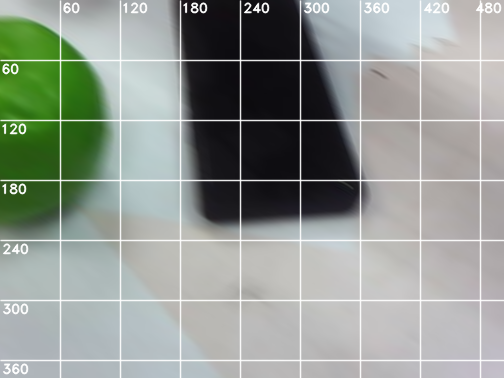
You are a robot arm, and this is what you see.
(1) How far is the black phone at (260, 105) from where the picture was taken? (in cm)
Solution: 28.5 centimeters.
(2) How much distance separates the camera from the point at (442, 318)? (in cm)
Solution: 23.5 centimeters.
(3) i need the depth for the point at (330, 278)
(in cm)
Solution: 24.0 centimeters.
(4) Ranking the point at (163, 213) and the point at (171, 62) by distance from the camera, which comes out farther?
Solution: The point at (171, 62).
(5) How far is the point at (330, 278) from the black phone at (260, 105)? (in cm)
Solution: 9.9 centimeters.
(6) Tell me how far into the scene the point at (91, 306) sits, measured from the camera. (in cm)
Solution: 21.9 centimeters.
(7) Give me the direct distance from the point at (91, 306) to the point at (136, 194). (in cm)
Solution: 5.8 centimeters.
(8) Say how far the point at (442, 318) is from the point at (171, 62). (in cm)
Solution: 19.8 centimeters.
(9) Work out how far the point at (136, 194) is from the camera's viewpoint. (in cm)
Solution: 25.4 centimeters.
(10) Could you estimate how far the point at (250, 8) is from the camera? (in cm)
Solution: 33.6 centimeters.
